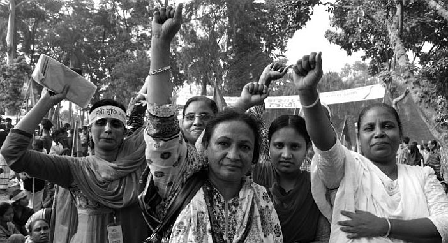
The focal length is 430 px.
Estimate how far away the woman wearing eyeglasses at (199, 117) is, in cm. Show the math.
Edges: (212, 99), (185, 140)
Real size ≈ 33.8 cm
Size in pixels = √((212 − 185)² + (140 − 99)²) = 49 px
Distance = focal length × real size / size in pixels = 430 × 33.8 / 49 = 296.6 cm
